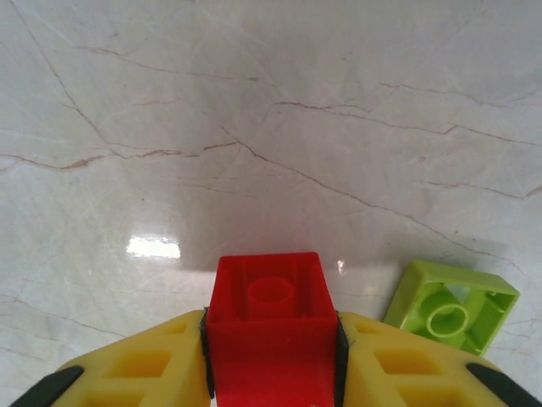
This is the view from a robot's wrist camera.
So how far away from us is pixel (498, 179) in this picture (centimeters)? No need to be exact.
10 cm

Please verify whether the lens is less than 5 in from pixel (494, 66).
Yes

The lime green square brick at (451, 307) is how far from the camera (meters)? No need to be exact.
0.10 m

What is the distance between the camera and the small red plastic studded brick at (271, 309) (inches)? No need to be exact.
3 in

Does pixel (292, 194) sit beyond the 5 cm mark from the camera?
Yes

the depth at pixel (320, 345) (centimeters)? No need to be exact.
8 cm

